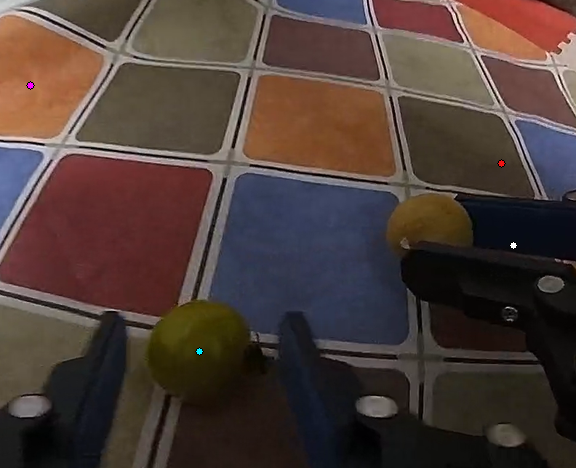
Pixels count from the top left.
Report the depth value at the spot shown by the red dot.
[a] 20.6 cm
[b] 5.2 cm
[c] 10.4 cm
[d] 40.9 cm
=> a
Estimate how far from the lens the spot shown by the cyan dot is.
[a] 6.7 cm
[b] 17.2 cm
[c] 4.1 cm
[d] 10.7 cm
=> d
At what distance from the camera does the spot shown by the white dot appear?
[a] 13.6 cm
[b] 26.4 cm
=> a
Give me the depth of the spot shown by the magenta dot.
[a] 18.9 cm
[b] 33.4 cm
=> a
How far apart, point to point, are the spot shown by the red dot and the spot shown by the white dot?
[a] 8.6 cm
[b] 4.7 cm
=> a
